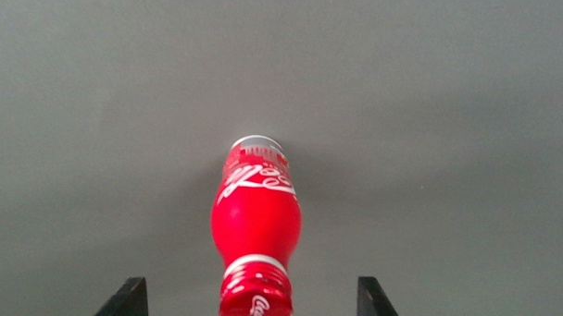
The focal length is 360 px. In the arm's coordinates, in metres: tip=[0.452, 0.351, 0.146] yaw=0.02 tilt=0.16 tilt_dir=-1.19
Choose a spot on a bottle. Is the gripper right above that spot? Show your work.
Bottle: at (255, 213)
Where the gripper would land: (248, 283)
Gap right in the image ≈ 0.004 m
Gap up in the image ≈ 0.019 m
Image right, in the arm's axes = (cos(yaw), sin(yaw)) = (cos(0.02), sin(0.02)) = (1.000, 0.020)
Image up, in the arm's axes = (-sin(yaw), cos(yaw)) = (-0.020, 1.000)
Move = gap right × image right + gap up × image up = 0.004 × (1.000, 0.020) + 0.019 × (-0.020, 1.000) = (0.004, 0.019) m
New position = tip + move = (0.452, 0.351) + (0.004, 0.019) = (0.456, 0.370) m
Distance to move = √(0.004² + 0.019²) = 0.019 m
Lined up (within 0.02 m)? 0.019 < 0.02, so yes
